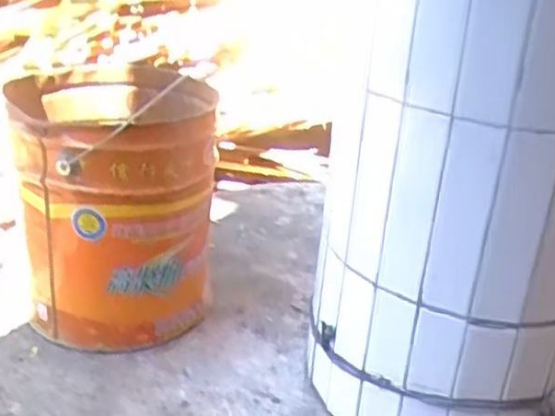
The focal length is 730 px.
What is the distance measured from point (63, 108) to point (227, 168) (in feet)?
3.638

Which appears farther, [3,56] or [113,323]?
[3,56]

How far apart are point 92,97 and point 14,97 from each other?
14.9 cm

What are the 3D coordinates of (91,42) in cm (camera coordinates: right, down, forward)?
(-63.6, -56.5, 250.6)

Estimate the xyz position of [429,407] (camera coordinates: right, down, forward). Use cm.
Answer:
(17.2, 22.6, 82.7)

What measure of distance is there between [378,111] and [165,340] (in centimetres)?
46.8

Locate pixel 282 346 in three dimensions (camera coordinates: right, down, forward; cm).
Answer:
(0.7, 20.6, 108.5)

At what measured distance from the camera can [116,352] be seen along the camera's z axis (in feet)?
3.458

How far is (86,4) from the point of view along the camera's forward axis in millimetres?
2411

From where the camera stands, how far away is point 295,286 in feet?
4.121

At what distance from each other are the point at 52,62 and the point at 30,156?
1.621 metres

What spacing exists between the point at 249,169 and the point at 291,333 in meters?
1.209

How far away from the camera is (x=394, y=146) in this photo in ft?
2.796

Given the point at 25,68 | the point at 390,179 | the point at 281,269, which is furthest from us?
the point at 25,68

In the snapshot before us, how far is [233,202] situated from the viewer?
1.574 meters

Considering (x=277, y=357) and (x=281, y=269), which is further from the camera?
(x=281, y=269)

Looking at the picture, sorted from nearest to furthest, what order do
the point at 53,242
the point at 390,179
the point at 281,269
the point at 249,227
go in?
the point at 390,179 → the point at 53,242 → the point at 281,269 → the point at 249,227

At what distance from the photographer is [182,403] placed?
96.5 centimetres

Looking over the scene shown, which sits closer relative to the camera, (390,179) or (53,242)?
(390,179)

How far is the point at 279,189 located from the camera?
5.347 feet

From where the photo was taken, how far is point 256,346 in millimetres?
1085

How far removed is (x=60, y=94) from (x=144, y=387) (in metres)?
0.487

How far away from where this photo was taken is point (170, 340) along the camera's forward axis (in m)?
1.068
